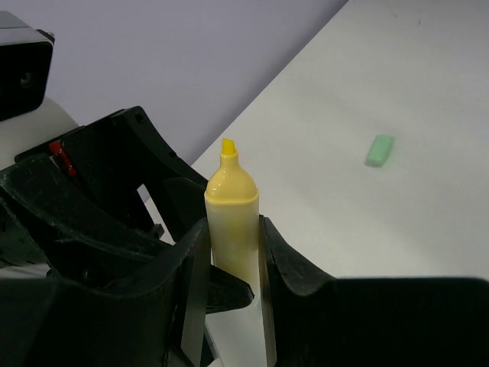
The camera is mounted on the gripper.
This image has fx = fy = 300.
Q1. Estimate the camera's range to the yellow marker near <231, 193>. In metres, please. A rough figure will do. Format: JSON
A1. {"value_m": 0.13}

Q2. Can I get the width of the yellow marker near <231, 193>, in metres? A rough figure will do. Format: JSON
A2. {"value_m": 0.02}

